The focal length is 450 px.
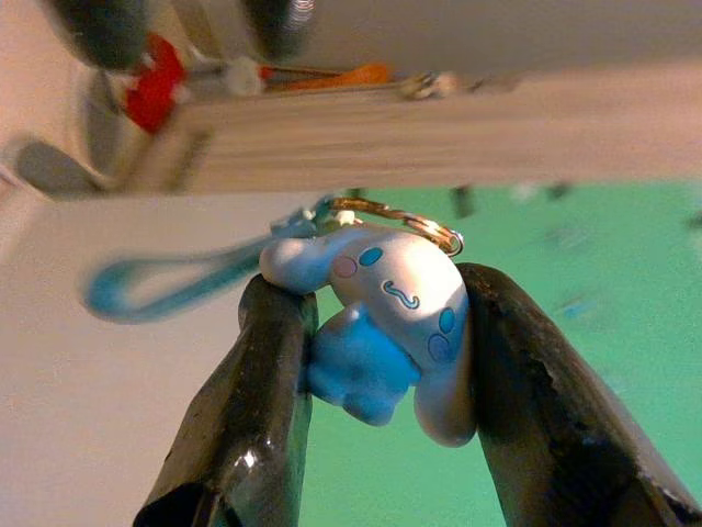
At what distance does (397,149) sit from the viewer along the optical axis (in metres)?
0.876

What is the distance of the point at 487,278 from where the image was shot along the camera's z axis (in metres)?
0.084

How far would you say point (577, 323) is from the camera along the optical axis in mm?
495

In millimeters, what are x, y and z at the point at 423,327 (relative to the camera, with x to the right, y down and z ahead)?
(13, 12, 78)

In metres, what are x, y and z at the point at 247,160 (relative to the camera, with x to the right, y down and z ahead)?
(-0.207, -0.202, 0.905)

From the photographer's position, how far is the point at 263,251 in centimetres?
8.9

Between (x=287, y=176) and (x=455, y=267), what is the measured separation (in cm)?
80.5

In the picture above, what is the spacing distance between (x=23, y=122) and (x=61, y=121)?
62 millimetres

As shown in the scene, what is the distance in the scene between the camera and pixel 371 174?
0.847 meters

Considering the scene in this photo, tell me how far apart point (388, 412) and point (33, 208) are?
883 mm

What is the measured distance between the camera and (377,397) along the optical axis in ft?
0.261

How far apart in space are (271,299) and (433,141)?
33.54 inches

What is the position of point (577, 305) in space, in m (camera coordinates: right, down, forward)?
(0.258, 0.051, 0.507)

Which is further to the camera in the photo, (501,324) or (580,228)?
(580,228)

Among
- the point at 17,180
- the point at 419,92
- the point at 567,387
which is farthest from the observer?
the point at 419,92

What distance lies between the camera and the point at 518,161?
82.5cm

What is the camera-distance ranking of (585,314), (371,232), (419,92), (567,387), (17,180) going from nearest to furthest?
(567,387) < (371,232) < (585,314) < (17,180) < (419,92)

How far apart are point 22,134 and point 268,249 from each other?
97.1 centimetres

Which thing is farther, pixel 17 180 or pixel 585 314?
pixel 17 180

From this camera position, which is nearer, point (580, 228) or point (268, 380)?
point (268, 380)

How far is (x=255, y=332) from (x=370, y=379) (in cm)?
2.2

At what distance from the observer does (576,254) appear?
21.59 inches

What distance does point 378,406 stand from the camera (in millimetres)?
81
